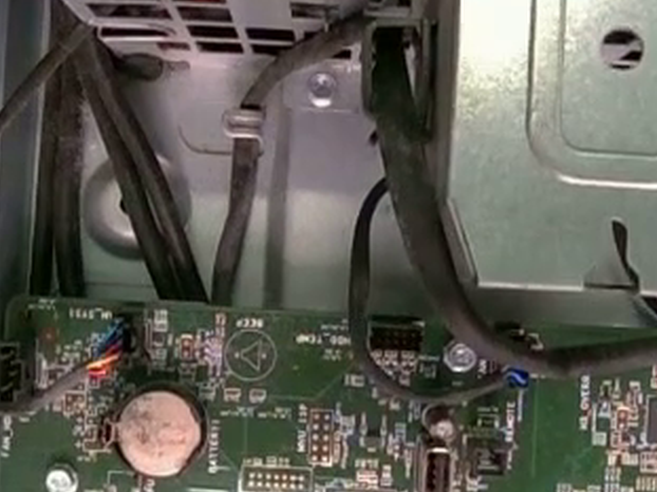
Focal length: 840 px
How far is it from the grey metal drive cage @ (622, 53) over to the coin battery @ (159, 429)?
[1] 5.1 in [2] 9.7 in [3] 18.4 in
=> 1
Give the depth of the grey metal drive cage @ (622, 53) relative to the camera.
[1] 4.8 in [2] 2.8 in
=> 1
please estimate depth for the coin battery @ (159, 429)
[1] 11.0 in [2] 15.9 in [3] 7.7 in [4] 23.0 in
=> 3
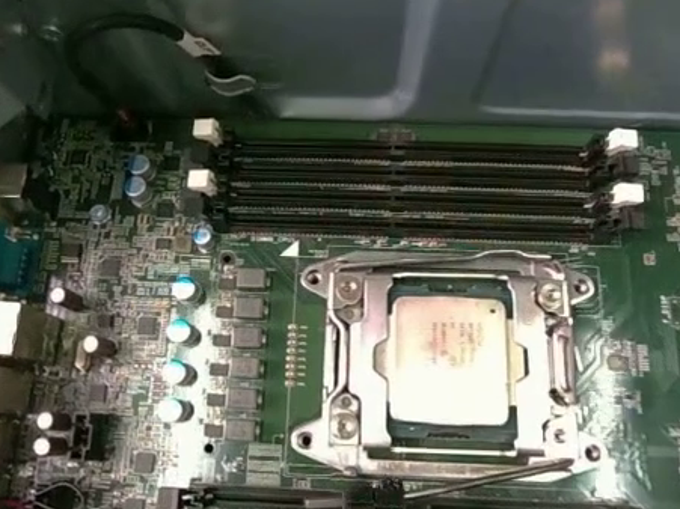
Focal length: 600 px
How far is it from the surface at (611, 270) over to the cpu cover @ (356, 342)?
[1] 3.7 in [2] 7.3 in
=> 1
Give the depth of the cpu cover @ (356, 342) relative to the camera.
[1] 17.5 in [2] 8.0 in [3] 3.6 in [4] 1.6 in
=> 2
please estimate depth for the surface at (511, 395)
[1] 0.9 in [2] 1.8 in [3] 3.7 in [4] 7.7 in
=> 4
